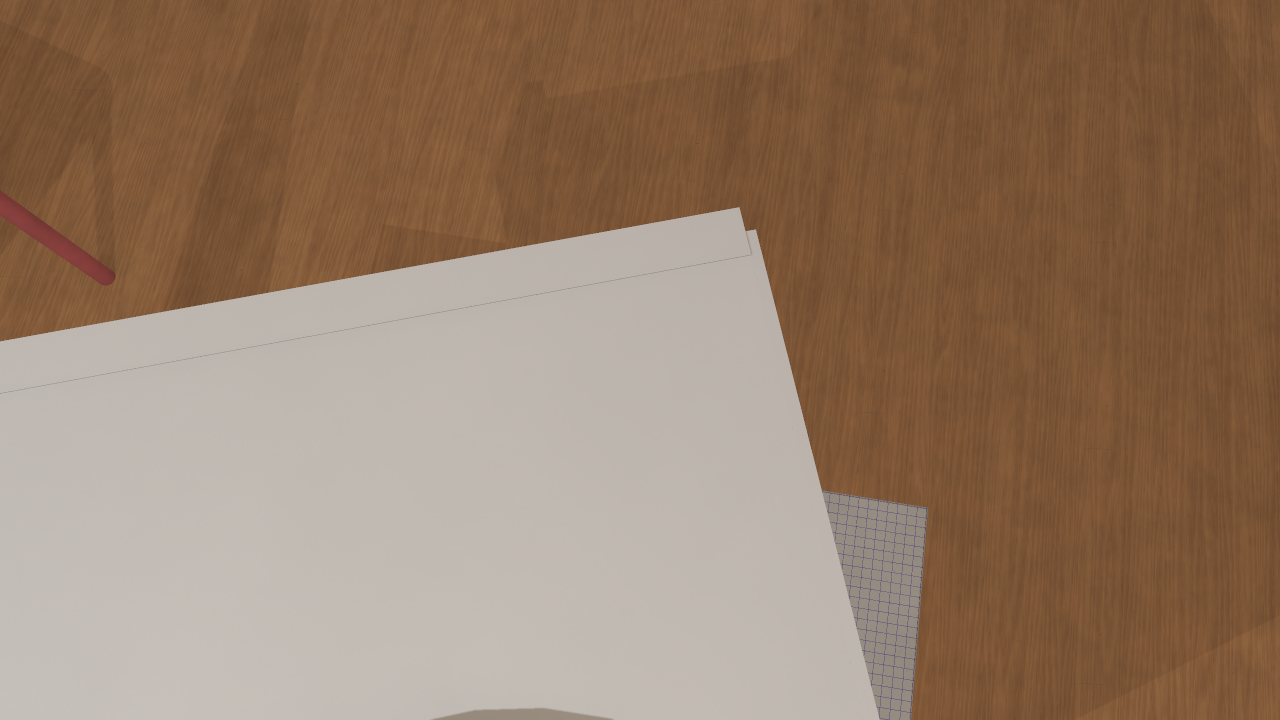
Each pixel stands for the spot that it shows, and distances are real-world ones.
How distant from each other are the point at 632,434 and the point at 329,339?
0.10 metres

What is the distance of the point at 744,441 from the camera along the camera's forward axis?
288 mm

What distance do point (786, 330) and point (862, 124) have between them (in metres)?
0.41

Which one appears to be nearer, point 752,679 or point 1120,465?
point 752,679

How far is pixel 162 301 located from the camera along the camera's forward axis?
1602 millimetres

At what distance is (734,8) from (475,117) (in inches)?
20.11

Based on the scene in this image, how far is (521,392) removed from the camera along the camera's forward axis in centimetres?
29.2

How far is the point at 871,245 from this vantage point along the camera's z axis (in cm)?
163.3

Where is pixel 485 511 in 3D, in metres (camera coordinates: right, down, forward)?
(-0.045, 0.044, 0.282)

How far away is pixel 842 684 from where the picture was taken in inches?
10.58

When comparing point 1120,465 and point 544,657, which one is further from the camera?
point 1120,465

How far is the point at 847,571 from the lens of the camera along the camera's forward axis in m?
0.80

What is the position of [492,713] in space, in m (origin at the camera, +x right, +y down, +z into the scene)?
(-0.040, 0.097, 0.266)

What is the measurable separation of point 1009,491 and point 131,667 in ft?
4.73

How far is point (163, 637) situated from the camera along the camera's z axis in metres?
0.27

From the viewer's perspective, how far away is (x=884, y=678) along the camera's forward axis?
77.8cm

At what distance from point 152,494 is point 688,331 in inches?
6.49

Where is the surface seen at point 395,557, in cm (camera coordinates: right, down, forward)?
(-7.0, 5.7, 27.8)

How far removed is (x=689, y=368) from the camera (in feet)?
0.97

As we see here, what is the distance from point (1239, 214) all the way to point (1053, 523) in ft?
2.12

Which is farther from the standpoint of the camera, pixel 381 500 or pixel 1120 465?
pixel 1120 465
